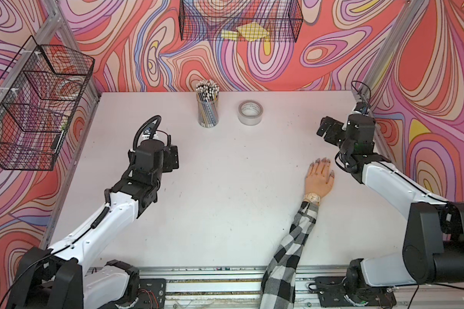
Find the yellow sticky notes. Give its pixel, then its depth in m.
(250, 31), 0.932 m
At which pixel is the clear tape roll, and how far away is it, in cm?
(249, 112), 115.1 cm
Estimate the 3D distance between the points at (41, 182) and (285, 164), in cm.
81.5
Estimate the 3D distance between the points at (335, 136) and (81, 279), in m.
0.708
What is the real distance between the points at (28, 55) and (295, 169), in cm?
90.8
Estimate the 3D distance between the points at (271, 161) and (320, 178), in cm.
17.5
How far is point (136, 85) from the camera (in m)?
1.232
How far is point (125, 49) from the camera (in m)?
1.105
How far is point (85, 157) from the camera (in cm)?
102.9
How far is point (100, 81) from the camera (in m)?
1.217
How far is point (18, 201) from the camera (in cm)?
79.4
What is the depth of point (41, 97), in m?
0.830
